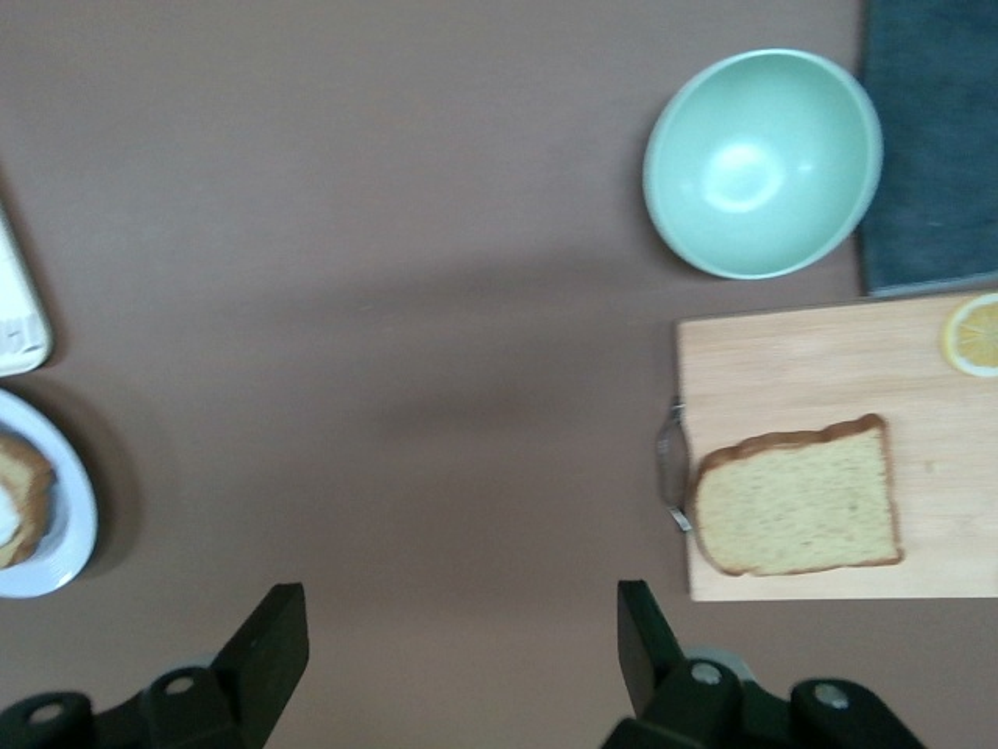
Say the move that gets the fingers lined up with the mint-green bowl located at 764,155. Roughly is fine.
Answer:
right by 7 inches, up by 7 inches
What's the distance between the gripper's fingertips and the cutting board located at 816,367? Roughly is fine.
Answer:
14 inches
Measure the sideways offset of the bread slice located at 791,503 from the jaws. Roughly is fine.
Answer:
right by 9 inches
